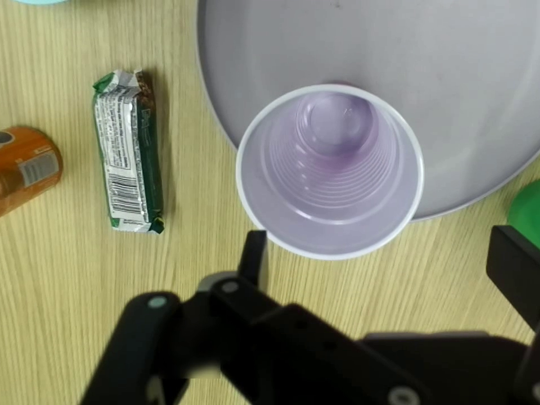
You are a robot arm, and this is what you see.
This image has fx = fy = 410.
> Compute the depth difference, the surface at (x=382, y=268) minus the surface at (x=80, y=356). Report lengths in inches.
-3.6 inches
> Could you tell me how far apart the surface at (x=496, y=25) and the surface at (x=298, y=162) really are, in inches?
6.4 inches
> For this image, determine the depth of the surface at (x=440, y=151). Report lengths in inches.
12.0 inches
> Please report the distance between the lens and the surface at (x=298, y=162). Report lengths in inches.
11.4 inches
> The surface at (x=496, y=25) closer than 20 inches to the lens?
yes
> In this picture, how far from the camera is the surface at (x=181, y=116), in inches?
12.9 inches
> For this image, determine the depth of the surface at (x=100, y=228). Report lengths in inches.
14.8 inches
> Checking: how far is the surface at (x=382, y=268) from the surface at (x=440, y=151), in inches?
4.4 inches
